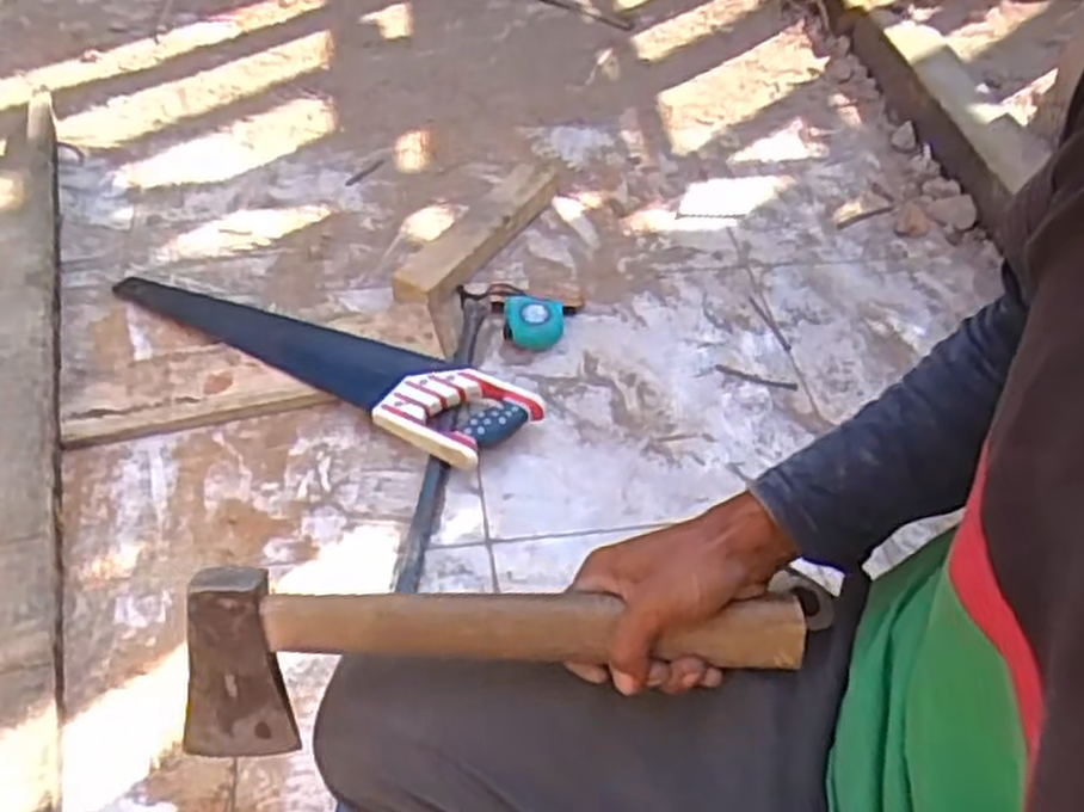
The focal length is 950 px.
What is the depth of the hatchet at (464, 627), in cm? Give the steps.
Opposite edges: (186, 658), (801, 658)
Real size ≈ 34.3 cm
Size in pixels = 801 - 186 = 615 px
Depth = focal length · real size / size in pixels = 950 · 34.3 / 615 = 53.0 cm
